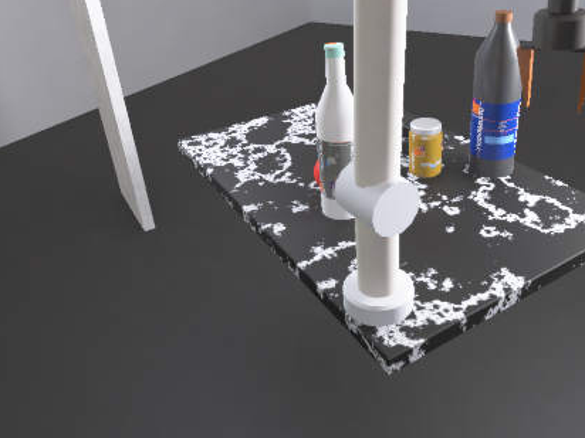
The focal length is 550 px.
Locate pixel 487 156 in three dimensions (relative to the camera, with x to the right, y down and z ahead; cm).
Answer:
(37.6, -11.9, 102.6)

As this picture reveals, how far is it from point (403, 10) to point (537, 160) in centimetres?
208.1

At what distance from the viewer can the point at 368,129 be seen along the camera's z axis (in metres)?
0.618

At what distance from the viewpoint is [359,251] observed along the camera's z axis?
0.717 metres

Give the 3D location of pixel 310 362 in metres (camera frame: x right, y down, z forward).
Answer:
(0.055, 0.388, 1.554)

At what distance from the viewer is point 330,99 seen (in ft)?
2.864

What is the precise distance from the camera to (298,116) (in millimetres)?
1398

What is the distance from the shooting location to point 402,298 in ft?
2.414

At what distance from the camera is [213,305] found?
1.796 m

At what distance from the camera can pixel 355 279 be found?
0.778 metres

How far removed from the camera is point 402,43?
57.4 cm

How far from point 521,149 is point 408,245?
73.63 inches

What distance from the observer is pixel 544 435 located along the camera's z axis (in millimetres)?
1280

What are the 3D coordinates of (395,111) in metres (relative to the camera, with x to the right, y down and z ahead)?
(0.117, -0.121, 0.607)
